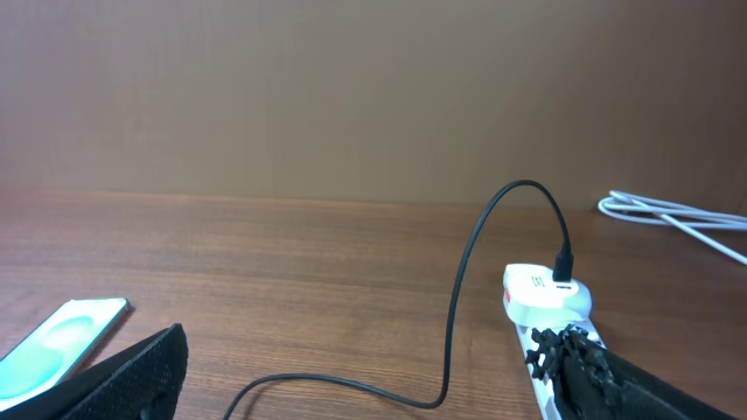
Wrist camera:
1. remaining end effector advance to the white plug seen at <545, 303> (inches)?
Measured along the approach axis, the fingertips are short of the white plug seen at <545, 303> by 7.4 inches.
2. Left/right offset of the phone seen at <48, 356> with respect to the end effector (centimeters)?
I need to move sideways to line up with the phone seen at <48, 356>, and the move is 27.6 centimeters to the left.
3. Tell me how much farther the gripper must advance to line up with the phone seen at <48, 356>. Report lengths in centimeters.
In the gripper's forward direction, the gap from the tips to the phone seen at <48, 356> measures 16.5 centimeters.
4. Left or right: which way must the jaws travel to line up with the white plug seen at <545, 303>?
Measured against the claw, the white plug seen at <545, 303> lies right.
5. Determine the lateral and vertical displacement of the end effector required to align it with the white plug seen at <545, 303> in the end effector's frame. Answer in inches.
The in-plane displacement from the gripper axis to the white plug seen at <545, 303> amounts to 5.9 inches to the right and 5.4 inches down.
